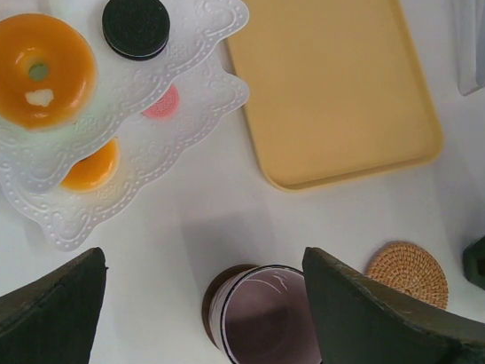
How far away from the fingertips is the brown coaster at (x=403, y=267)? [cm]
33.5 cm.
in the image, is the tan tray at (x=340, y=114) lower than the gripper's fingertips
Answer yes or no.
No.
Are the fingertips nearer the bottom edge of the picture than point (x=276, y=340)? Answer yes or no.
No.
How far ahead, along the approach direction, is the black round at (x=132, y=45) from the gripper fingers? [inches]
6.5 in.
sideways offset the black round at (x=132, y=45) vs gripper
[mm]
Left 49 mm.
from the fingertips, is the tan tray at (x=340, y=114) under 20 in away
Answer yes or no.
Yes.
